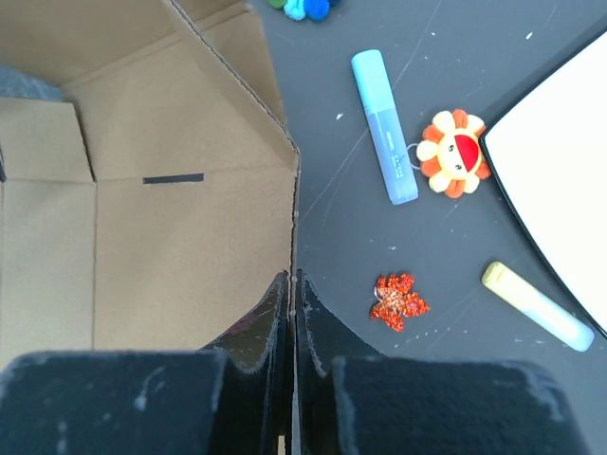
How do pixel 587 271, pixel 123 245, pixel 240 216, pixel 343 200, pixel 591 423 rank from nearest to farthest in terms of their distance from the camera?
pixel 240 216 → pixel 123 245 → pixel 343 200 → pixel 587 271 → pixel 591 423

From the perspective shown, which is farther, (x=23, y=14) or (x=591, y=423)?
(x=591, y=423)

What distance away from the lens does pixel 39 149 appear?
0.243 m

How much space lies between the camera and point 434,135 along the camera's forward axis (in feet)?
0.940

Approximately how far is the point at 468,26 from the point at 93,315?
368 millimetres

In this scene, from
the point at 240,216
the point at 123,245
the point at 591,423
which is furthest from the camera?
the point at 591,423

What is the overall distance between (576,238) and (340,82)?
237mm

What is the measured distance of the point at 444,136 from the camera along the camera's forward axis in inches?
11.23

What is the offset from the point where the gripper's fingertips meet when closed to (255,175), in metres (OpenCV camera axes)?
(-0.018, -0.045, 0.023)

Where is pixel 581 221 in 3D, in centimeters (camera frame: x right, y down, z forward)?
(23.7, -0.8, 31.3)

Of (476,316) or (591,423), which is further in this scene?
(591,423)

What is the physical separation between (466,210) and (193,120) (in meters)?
0.231

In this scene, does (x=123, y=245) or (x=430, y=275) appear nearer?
(x=123, y=245)

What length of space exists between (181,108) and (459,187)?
215mm

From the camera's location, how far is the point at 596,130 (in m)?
0.313

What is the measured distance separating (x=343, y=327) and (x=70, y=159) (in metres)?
0.238

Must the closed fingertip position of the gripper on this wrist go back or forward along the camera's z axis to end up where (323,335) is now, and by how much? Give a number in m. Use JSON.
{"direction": "back", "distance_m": 0.063}

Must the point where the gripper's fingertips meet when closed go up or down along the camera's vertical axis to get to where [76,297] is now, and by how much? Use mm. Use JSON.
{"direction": "down", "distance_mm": 26}

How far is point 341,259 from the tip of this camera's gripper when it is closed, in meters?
0.148

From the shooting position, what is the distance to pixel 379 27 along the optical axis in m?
0.294

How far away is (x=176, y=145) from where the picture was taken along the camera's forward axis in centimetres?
20.1

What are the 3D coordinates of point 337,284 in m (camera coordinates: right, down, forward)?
(0.026, 0.043, 0.293)

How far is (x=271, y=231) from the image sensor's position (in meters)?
0.167

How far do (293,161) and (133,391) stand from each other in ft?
0.436

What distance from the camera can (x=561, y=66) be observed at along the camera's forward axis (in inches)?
12.04

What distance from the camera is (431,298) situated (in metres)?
0.307

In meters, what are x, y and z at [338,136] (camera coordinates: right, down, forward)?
(0.027, -0.074, 0.290)
